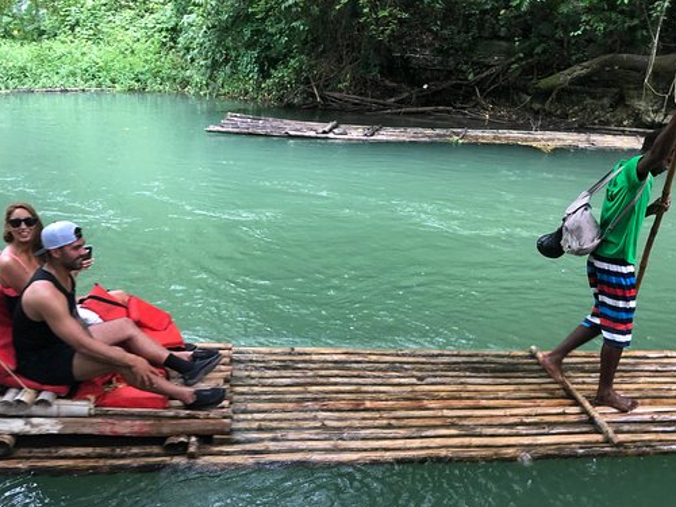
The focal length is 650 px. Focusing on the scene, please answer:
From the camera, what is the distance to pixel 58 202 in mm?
8090

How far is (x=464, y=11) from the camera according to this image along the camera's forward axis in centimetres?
1600

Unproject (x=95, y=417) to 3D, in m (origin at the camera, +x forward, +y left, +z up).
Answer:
(3.12, 1.19, -0.80)

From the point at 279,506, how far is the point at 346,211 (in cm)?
564

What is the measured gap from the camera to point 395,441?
11.3 ft

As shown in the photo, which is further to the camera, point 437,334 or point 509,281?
point 509,281

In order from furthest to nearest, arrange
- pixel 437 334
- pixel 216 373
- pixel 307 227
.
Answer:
1. pixel 307 227
2. pixel 437 334
3. pixel 216 373

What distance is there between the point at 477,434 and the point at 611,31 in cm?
1377

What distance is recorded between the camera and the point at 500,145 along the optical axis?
12.9 metres

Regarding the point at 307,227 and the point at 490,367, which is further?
the point at 307,227

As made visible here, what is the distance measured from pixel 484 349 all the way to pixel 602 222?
179 cm

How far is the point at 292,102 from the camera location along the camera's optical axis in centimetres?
1671

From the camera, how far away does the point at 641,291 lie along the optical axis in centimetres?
628

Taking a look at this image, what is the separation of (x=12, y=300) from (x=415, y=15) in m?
14.9

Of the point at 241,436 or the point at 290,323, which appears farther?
the point at 290,323

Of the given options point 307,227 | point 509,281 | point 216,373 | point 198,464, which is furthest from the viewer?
point 307,227

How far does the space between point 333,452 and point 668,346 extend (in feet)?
10.7

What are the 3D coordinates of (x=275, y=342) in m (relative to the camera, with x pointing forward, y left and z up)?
(4.95, 0.48, -0.68)

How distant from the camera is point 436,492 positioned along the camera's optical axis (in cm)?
329

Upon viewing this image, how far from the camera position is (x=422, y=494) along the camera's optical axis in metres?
3.28

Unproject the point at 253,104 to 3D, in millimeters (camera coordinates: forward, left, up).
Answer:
(17108, 2244, 3938)

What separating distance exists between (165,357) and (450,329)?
8.77 ft

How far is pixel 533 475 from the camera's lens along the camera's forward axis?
11.3 feet
